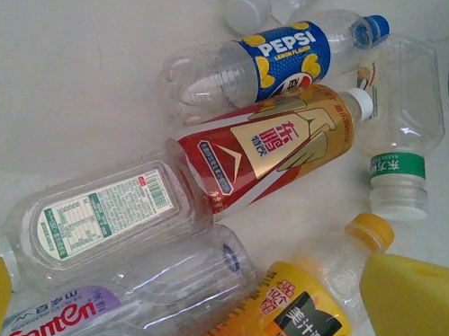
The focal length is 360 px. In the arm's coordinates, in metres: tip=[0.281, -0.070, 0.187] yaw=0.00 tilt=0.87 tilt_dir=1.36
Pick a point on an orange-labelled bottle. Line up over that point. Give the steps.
Orange-labelled bottle: pixel (286, 318)
Going straight down, the gripper lands at: (133, 282)
Offset right in the image ≈ 0.089 m
Offset up in the image ≈ -0.020 m
Image right, in the arm's axes = (cos(yaw), sin(yaw)) = (cos(0.00), sin(0.00)) = (1.000, 0.000)
Image up, in the arm's axes = (-sin(yaw), cos(yaw)) = (0.000, 1.000)
Move = offset right × image right + offset up × image up = 0.089 × (1.000, 0.000) + (-0.020) × (0.000, 1.000) = (0.089, -0.020) m
Goal = tip + move = (0.281, -0.070) + (0.089, -0.020) = (0.370, -0.090) m
Length of the move = √(0.089² + (-0.020)²) = 0.091 m
Already lined up (within 0.02 m)? 0.091 ≥ 0.02, so no
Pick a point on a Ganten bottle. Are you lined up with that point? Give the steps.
Ganten bottle: pixel (116, 312)
Going straight down, the gripper lands at: (133, 282)
Offset right in the image ≈ -0.010 m
Offset up in the image ≈ -0.015 m
Image right, in the arm's axes = (cos(yaw), sin(yaw)) = (cos(0.00), sin(0.00)) = (1.000, 0.000)
Image up, in the arm's axes = (-sin(yaw), cos(yaw)) = (0.000, 1.000)
Move = offset right × image right + offset up × image up = -0.010 × (1.000, 0.000) + (-0.015) × (0.000, 1.000) = (-0.010, -0.015) m
Goal = tip + move = (0.281, -0.070) + (-0.010, -0.015) = (0.271, -0.085) m
Length of the move = √((-0.010)² + (-0.015)²) = 0.018 m
Lined up (within 0.02 m)? 0.018 < 0.02, so yes
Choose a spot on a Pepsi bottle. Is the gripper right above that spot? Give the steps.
Pepsi bottle: pixel (278, 61)
Going straight down, the gripper lands at: (133, 282)
Offset right in the image ≈ 0.101 m
Offset up in the image ≈ 0.157 m
Image right, in the arm's axes = (cos(yaw), sin(yaw)) = (cos(0.00), sin(0.00)) = (1.000, 0.000)
Image up, in the arm's axes = (-sin(yaw), cos(yaw)) = (0.000, 1.000)
Move = offset right × image right + offset up × image up = 0.101 × (1.000, 0.000) + 0.157 × (0.000, 1.000) = (0.101, 0.157) m
Goal = tip + move = (0.281, -0.070) + (0.101, 0.157) = (0.382, 0.087) m
Length of the move = √(0.101² + 0.157²) = 0.187 m
Lined up (within 0.02 m)? 0.187 ≥ 0.02, so no
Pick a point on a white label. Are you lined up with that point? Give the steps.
White label: pixel (98, 219)
Going straight down, the gripper lands at: (133, 282)
Offset right in the image ≈ -0.023 m
Offset up in the image ≈ 0.034 m
Image right, in the arm's axes = (cos(yaw), sin(yaw)) = (cos(0.00), sin(0.00)) = (1.000, 0.000)
Image up, in the arm's axes = (-sin(yaw), cos(yaw)) = (0.000, 1.000)
Move = offset right × image right + offset up × image up = -0.023 × (1.000, 0.000) + 0.034 × (0.000, 1.000) = (-0.023, 0.034) m
Goal = tip + move = (0.281, -0.070) + (-0.023, 0.034) = (0.258, -0.036) m
Length of the move = √((-0.023)² + 0.034²) = 0.041 m
Lined up (within 0.02 m)? 0.041 ≥ 0.02, so no
